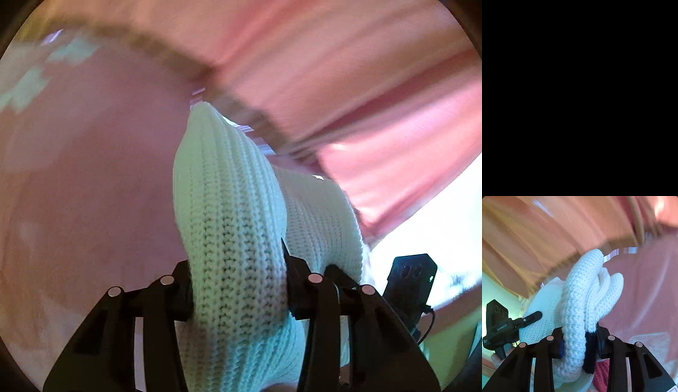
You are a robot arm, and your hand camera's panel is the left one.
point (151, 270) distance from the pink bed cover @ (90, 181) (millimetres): 125
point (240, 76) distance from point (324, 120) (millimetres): 242
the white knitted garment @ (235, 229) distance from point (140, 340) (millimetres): 163
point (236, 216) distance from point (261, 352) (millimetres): 69
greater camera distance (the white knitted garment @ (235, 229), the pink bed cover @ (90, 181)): pink bed cover
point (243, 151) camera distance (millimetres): 108
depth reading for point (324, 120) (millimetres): 413
